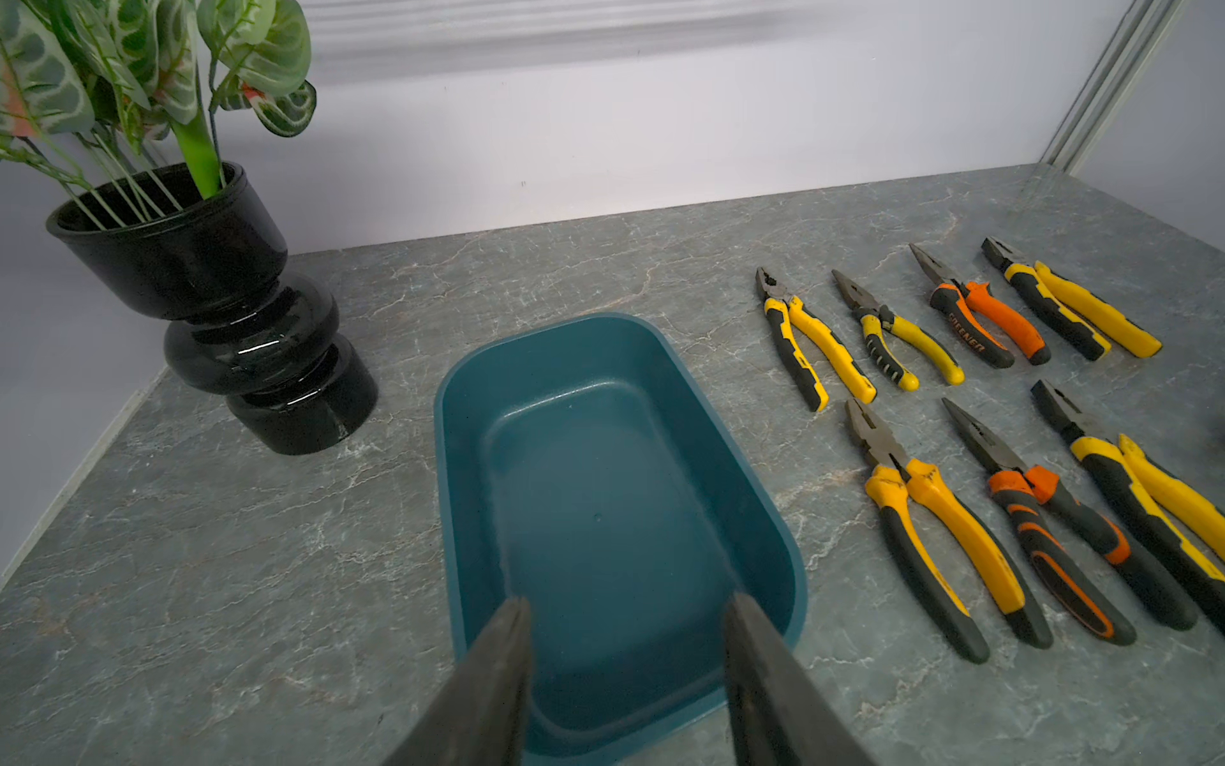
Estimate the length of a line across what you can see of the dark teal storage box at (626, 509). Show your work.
Physical size ≈ 16.9 cm
Edges: (450, 618), (734, 443)
Apparent size = √((734 - 450)² + (618 - 443)²) = 334 px
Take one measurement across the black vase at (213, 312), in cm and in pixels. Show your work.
Physical size ≈ 10.1 cm
Edges: (166, 355), (286, 247)
Apparent size = √((286 - 166)² + (355 - 247)²) = 161 px
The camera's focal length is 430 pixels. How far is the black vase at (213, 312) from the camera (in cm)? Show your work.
Depth = focal length × physical size / apparent size = 430 × 10.1 / 161 = 27.0 cm
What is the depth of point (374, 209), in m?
0.556
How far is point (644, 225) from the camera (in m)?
0.558
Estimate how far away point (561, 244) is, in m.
0.537
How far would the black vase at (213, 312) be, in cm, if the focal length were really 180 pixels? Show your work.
Depth = focal length × physical size / apparent size = 180 × 10.1 / 161 = 11.3 cm
